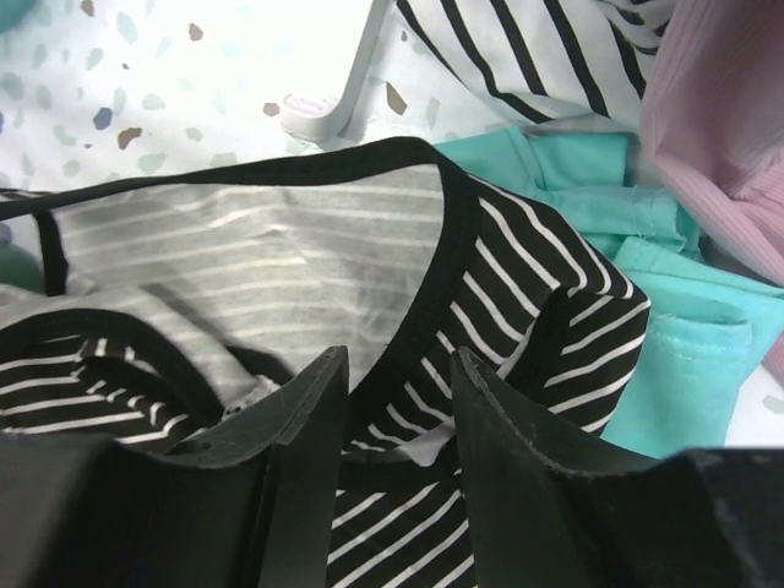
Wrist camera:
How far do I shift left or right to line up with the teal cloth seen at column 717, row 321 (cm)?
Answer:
11.9 right
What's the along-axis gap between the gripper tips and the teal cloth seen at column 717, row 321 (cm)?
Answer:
2.7
